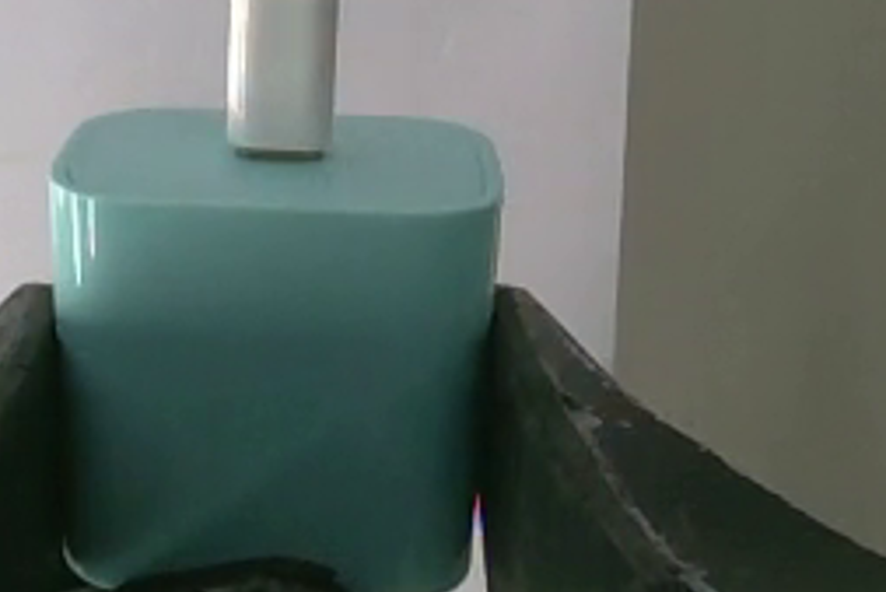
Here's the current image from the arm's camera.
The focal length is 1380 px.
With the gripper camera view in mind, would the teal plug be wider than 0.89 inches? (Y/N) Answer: Y
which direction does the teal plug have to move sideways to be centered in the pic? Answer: right
